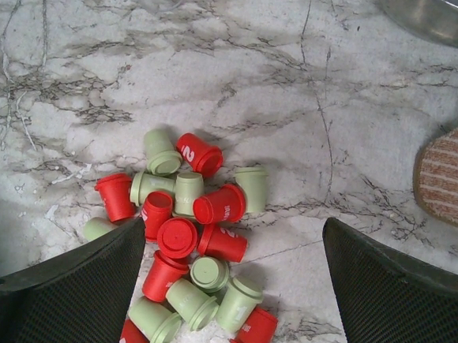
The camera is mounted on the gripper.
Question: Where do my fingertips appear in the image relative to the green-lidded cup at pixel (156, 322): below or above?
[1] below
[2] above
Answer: [2]

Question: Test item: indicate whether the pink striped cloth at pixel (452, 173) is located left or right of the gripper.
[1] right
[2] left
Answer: [1]

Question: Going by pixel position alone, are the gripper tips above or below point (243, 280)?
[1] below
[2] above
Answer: [2]

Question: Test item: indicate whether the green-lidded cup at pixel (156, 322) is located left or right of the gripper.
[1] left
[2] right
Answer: [1]

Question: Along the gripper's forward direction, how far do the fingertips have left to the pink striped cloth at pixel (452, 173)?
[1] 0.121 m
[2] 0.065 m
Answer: [1]

